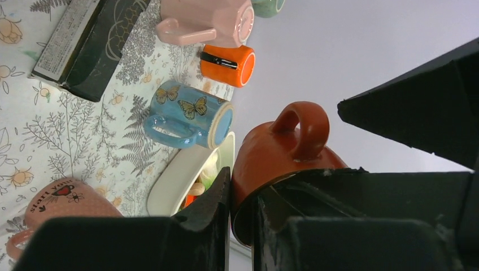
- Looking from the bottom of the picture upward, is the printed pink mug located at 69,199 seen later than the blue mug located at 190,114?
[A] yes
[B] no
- B
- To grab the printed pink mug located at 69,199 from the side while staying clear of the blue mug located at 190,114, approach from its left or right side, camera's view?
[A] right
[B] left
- B
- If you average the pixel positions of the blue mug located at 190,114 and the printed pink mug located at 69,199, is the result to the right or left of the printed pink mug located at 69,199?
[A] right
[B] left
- A
